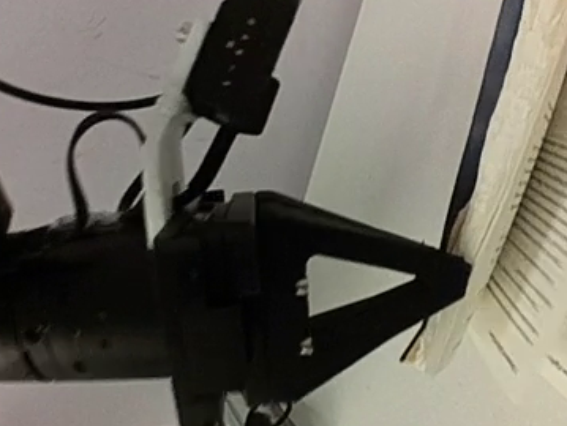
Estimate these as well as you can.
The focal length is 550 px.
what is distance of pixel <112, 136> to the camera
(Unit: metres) 0.52
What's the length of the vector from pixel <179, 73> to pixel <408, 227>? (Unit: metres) 0.27
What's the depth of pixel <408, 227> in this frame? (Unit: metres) 0.40
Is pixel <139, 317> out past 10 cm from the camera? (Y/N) Y
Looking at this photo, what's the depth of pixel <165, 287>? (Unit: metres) 0.15
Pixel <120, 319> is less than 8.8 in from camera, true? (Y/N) Y
